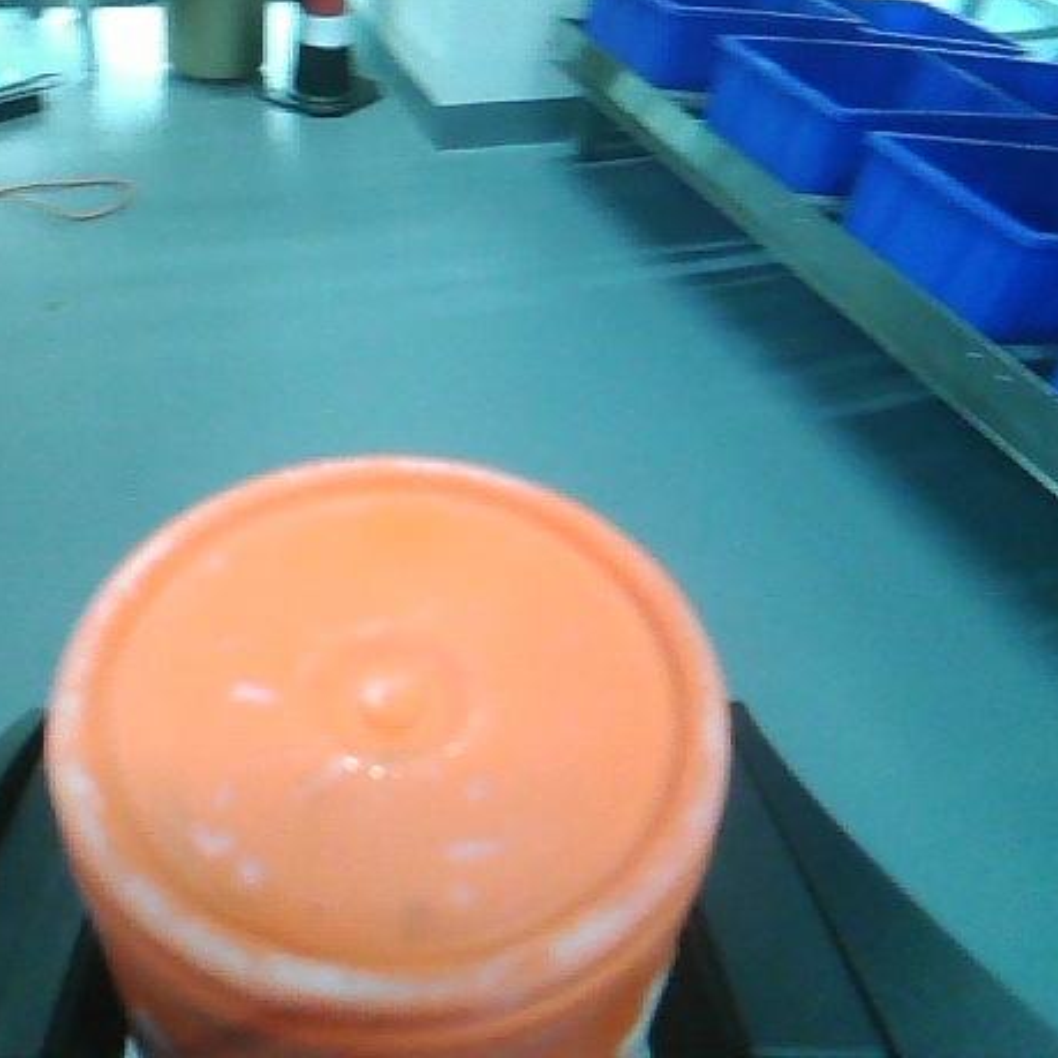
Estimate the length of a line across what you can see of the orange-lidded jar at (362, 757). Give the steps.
True span ~ 5.3 cm
Endpoints: (47, 757), (729, 757)
Span in the image = 729 - 47 = 682 px
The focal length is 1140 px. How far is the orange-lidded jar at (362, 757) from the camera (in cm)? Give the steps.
Distance from the camera = focal length * true span / span in the image = 1140 * 5.3 / 682 = 8.9 cm
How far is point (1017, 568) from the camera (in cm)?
174.8
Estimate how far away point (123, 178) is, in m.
2.442
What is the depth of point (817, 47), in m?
2.045
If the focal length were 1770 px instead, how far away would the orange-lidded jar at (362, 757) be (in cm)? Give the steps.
Distance from the camera = focal length * true span / span in the image = 1770 * 5.3 / 682 = 13.8 cm
